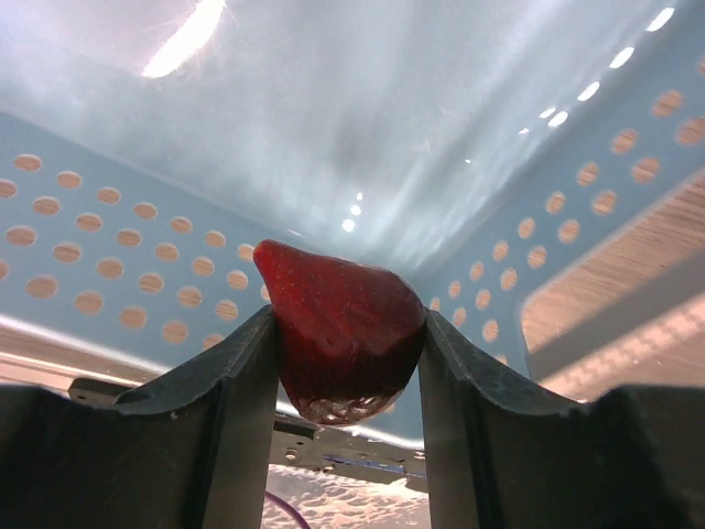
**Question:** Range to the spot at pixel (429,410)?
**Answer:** 11.5 centimetres

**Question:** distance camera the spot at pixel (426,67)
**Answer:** 14.9 centimetres

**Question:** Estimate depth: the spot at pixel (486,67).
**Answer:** 14.7 centimetres

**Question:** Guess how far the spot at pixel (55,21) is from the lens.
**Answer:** 14.6 centimetres

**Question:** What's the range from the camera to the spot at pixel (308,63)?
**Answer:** 15.1 centimetres

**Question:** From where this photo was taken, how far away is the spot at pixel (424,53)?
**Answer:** 14.5 centimetres

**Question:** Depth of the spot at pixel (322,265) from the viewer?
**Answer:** 13.6 centimetres

